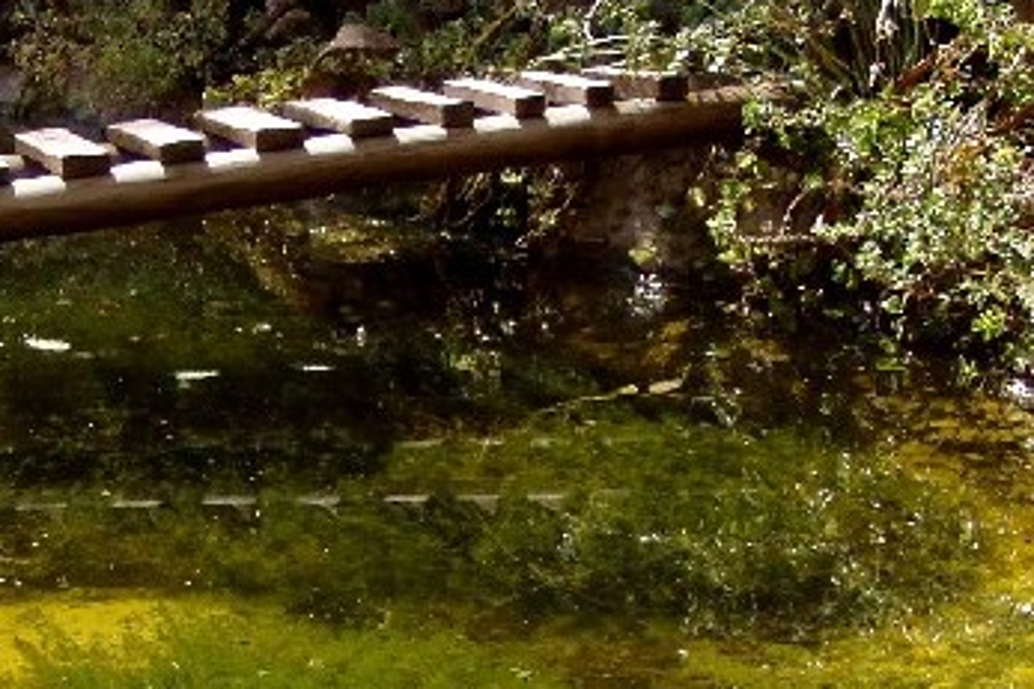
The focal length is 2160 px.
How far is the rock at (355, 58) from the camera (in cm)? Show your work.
Opposite edges: (316, 56), (396, 56)
Actual size ≈ 27.4 cm
Apparent size = 396 - 316 = 80 px
Depth = focal length · actual size / apparent size = 2160 · 27.4 / 80 = 739.8 cm
